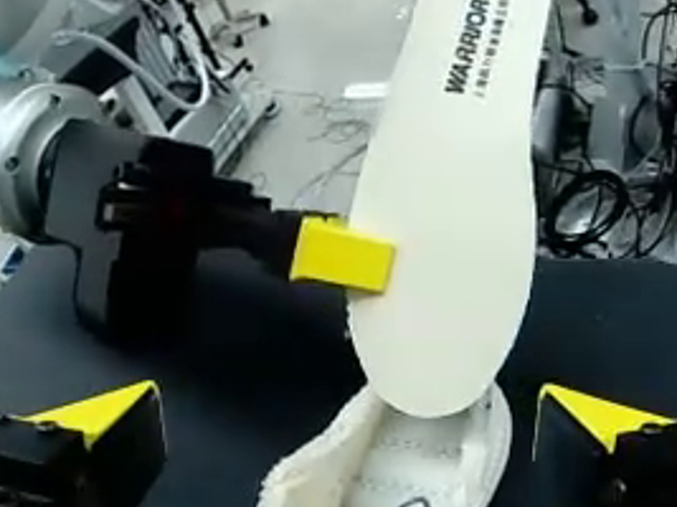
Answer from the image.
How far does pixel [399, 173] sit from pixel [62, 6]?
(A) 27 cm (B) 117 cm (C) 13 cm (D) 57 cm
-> A
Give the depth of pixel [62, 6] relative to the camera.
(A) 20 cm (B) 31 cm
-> B
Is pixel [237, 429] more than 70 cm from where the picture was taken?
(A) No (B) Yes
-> A
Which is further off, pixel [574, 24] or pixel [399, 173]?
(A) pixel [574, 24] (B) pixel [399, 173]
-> A
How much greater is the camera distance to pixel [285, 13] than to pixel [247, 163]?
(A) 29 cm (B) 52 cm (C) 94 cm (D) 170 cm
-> C
